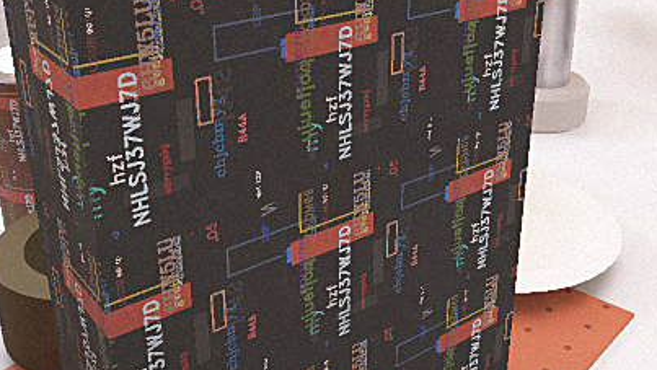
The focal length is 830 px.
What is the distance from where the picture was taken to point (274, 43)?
0.25 m

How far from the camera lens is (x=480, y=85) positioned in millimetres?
311

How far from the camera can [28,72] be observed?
249mm

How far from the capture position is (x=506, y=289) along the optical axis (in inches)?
14.67

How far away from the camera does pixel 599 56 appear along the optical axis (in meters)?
0.87

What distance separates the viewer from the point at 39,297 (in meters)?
0.41

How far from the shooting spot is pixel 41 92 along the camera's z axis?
9.58 inches

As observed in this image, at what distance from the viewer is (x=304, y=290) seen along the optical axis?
29.6cm

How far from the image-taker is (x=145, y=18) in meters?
0.22
